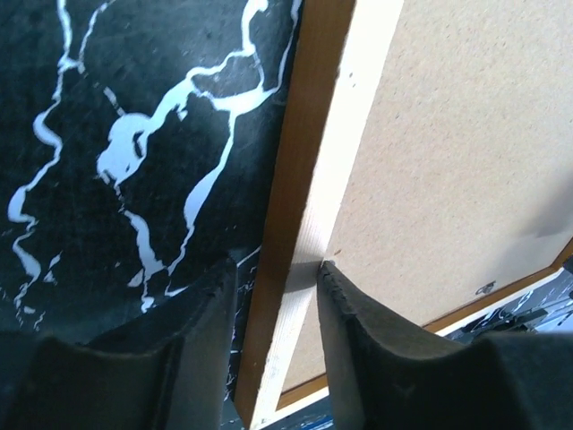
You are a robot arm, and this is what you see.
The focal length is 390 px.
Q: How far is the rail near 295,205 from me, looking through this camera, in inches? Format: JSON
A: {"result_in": 5.0}
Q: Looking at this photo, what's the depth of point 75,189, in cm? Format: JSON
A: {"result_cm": 10.0}
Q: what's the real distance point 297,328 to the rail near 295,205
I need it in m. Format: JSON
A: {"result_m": 0.067}
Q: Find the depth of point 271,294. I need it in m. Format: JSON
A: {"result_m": 0.153}
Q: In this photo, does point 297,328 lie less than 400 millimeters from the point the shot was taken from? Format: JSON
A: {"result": true}
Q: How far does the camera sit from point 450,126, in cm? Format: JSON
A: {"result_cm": 15.0}
